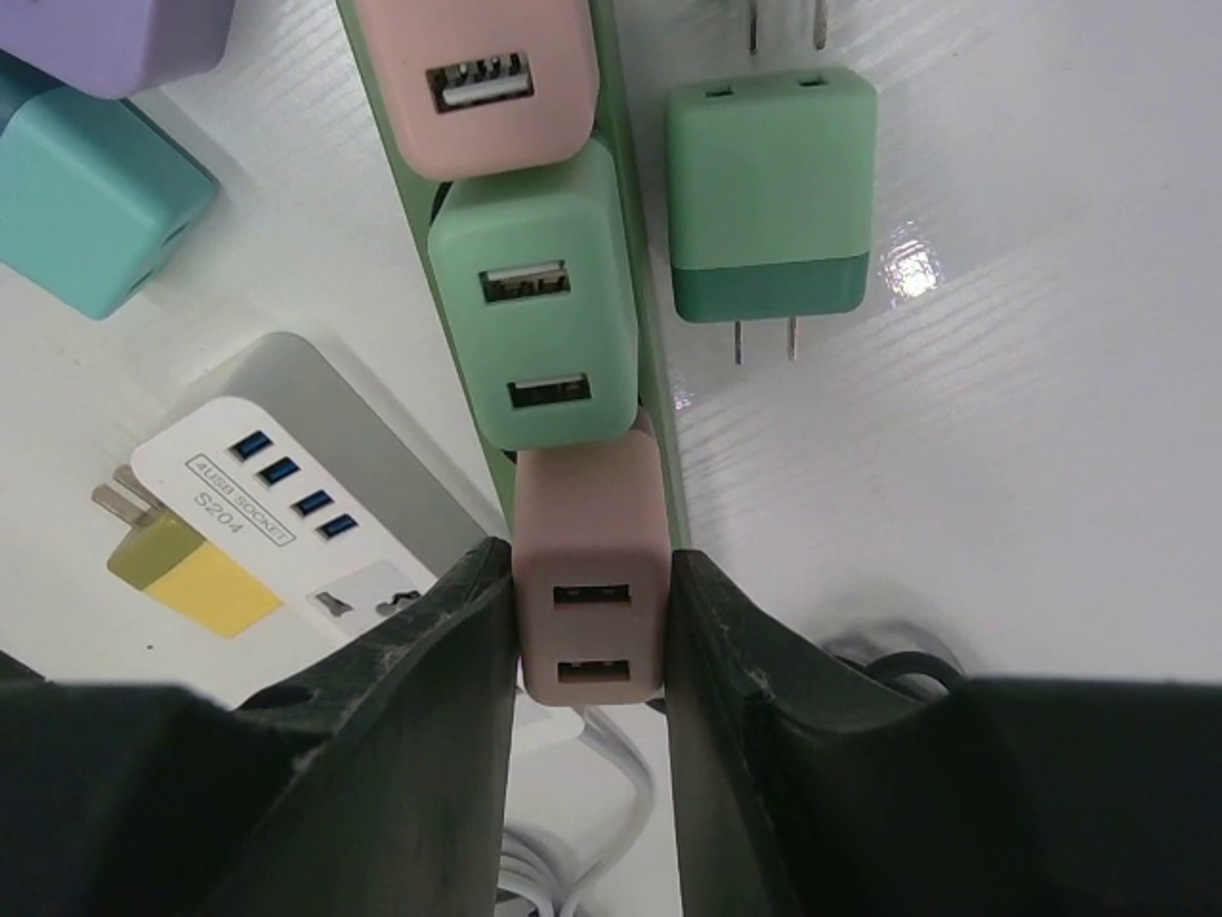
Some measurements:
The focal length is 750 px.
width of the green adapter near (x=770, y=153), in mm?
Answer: Approximately 39 millimeters.
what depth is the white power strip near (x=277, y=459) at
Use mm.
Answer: I'd estimate 189 millimeters.
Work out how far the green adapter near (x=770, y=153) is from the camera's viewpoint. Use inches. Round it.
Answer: Roughly 6 inches.
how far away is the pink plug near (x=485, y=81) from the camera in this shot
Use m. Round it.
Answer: Estimated at 0.09 meters.
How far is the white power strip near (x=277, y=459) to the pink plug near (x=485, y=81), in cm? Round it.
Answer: roughly 13 centimeters
